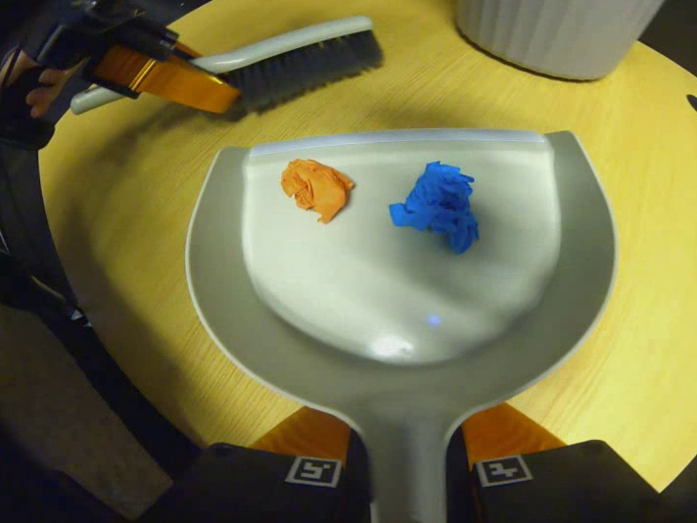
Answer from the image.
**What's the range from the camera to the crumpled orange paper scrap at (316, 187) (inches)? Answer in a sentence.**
From the viewpoint of this photo, the crumpled orange paper scrap at (316, 187) is 6.4 inches away.

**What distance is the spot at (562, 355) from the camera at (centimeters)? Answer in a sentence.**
From where the picture was taken, the spot at (562, 355) is about 9.3 centimeters away.

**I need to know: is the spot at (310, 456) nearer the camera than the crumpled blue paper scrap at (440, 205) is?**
yep

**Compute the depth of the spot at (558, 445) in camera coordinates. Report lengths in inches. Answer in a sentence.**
The spot at (558, 445) is at a depth of 2.6 inches.

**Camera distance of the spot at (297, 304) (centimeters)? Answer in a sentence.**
The depth of the spot at (297, 304) is 16.0 centimeters.

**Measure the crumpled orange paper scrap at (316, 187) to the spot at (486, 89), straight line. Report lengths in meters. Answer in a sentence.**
The distance from the crumpled orange paper scrap at (316, 187) to the spot at (486, 89) is 0.167 meters.

